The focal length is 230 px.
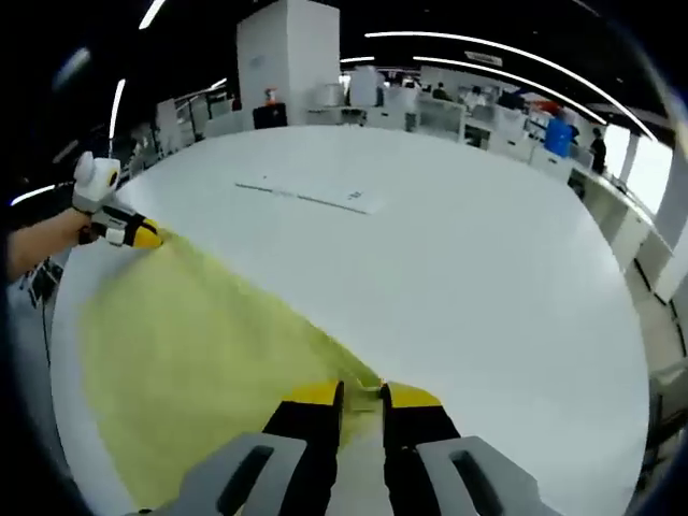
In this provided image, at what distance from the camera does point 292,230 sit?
0.246 metres

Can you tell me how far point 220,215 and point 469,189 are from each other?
396mm

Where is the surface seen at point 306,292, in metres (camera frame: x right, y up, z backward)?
(-0.040, -0.013, -0.181)

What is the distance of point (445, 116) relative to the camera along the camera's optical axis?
1480mm

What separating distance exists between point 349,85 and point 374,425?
8.349 ft

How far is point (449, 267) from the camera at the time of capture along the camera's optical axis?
200 mm

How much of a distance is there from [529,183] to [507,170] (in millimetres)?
75

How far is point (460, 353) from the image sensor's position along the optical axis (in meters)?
0.141

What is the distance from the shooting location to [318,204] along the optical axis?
0.287 metres

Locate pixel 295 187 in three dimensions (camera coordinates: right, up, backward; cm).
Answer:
(-9.7, 14.0, -33.0)

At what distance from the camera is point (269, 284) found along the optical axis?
0.619 feet

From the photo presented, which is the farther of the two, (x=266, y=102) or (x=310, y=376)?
(x=266, y=102)

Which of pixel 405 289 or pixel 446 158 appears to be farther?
pixel 446 158

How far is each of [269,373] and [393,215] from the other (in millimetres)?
216

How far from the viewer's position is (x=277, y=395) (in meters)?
0.115

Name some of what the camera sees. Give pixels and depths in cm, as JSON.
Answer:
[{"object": "strip", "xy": [306, 198], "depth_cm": 30.2}, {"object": "garment", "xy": [204, 344], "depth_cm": 13.9}]

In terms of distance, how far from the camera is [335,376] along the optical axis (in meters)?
0.121

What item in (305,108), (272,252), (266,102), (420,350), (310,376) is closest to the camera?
(310,376)
